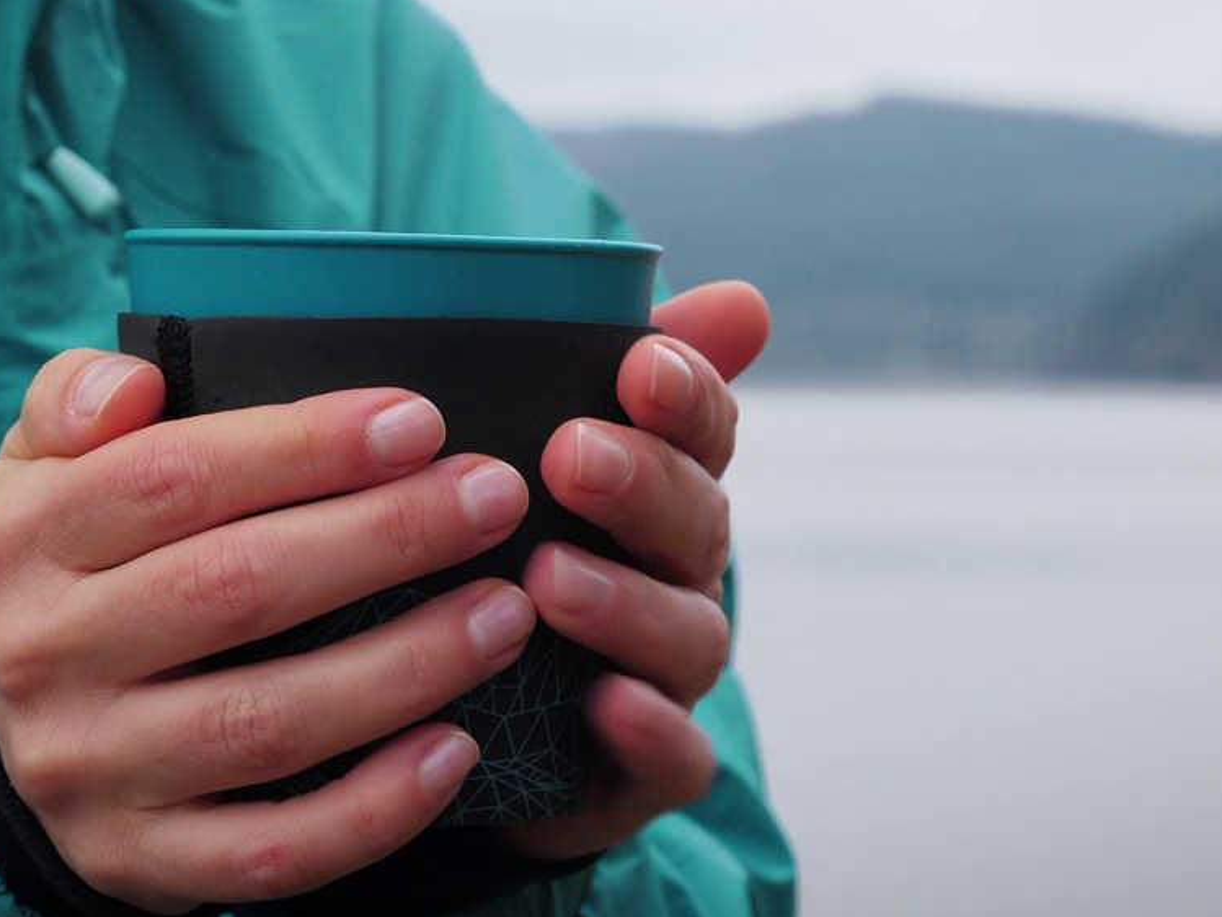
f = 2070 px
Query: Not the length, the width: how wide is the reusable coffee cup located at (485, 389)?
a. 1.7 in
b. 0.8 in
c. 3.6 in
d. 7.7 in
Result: c. 3.6 in
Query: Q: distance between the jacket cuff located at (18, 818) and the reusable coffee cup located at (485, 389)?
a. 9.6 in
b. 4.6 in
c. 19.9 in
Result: b. 4.6 in
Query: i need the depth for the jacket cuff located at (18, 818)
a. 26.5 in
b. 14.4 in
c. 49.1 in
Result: b. 14.4 in
